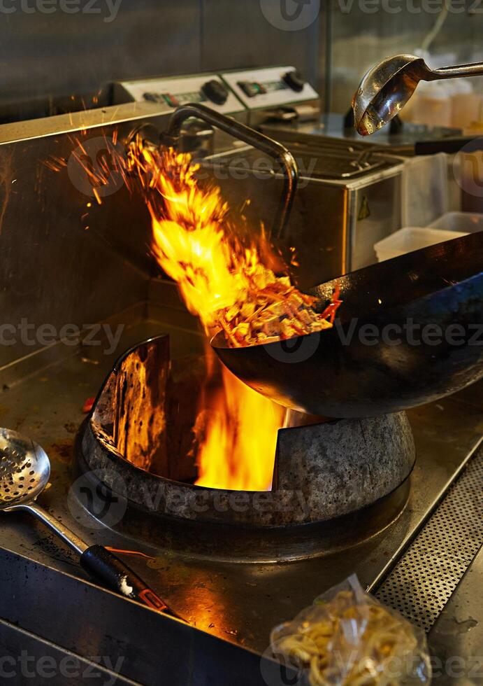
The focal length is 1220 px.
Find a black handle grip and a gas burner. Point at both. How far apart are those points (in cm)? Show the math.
Black handle grip: pixel (121, 577), depth ≈ 151.6 cm
Gas burner: pixel (192, 515), depth ≈ 159.4 cm
Gap in the image plane ≈ 10.8 cm
Depth gap = 159.4 − 151.6 = 7.8 cm
Total distance = √(gap in the image plane² + depth gap²) = √(10.8² + 7.8²) = 13.3 cm
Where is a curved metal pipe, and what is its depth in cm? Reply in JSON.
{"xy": [250, 141], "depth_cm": 202.6}
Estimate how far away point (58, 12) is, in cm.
206.4
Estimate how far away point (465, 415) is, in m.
1.95
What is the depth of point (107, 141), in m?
2.05
